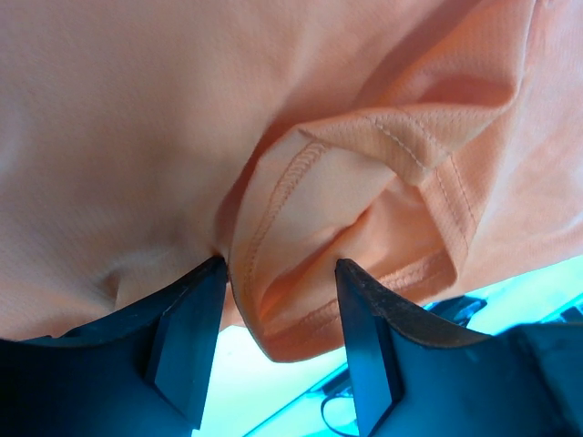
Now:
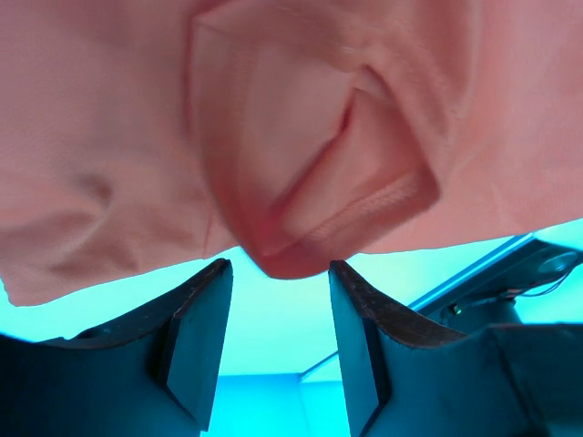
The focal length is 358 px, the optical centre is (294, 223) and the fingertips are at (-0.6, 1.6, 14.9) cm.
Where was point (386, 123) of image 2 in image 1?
[401, 219]
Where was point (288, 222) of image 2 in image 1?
[293, 301]
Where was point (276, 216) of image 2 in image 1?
[283, 295]
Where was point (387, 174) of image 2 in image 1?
[395, 261]
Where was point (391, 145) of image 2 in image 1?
[401, 237]
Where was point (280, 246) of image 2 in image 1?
[281, 325]
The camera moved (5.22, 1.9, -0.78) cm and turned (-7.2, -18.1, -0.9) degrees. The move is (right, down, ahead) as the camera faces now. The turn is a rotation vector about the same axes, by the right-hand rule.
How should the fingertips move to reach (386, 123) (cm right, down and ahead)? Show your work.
Same point in image 1: (401, 219)
Lens distortion: small
Without the rotation = (401, 219) rotated by (7.2, 18.1, 0.9) degrees = (545, 172)
Disparity in x = 545 - 386 = 159 px
Pixels from centre = 545 - 294 = 251 px
Depth = (focal length * move right - pixels from centre * move ahead) / disparity = (358 * 5.22 - 251 * (-0.78)) / 159 = (1868.76 - (-195.78)) / 159 = 2064.54 / 159 = 13.0 cm
Right of the camera = (x - centre x) * depth / focal length = (386 - 294) * 13.0 / 358 = 3.3 cm
Down from the camera = (y - centre y) * depth / focal length = (123 - 223) * 13.0 / 358 = -3.6 cm
From the fingertips = (right, down, depth) - fingertips = (3.3, -3.6, 13.0) - (-0.6, 1.6, 14.9) = (3.9, -5.2, -1.9) cm
If I closed now, would that point be between the fingertips? no
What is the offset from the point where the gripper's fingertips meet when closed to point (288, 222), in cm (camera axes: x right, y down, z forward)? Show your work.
Same point in image 1: (293, 301)
Lens distortion: small
Without the rotation = (293, 301) rotated by (7.2, 18.1, 0.9) degrees = (408, 258)
Disparity in x = 408 - 288 = 120 px
Pixels from centre = 408 - 294 = 114 px
Depth = (focal length * move right - pixels from centre * move ahead) / disparity = (358 * 5.22 - 114 * (-0.78)) / 120 = (1868.76 - (-88.92)) / 120 = 1957.68 / 120 = 16.3 cm
Right of the camera = (x - centre x) * depth / focal length = (288 - 294) * 16.3 / 358 = -0.3 cm
Down from the camera = (y - centre y) * depth / focal length = (222 - 223) * 16.3 / 358 = 0.0 cm
From the fingertips = (right, down, depth) - fingertips = (-0.3, 0.0, 16.3) - (-0.6, 1.6, 14.9) = (0.3, -1.6, 1.4) cm
If I closed now, would that point be between the fingertips? no
